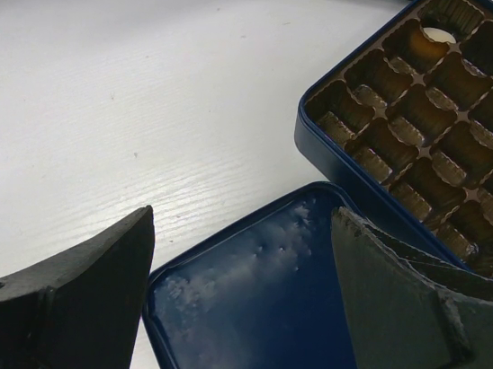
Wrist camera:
Could you estimate how far the tray at [465, 131] is from the fingertips of the gripper? 22.1 centimetres
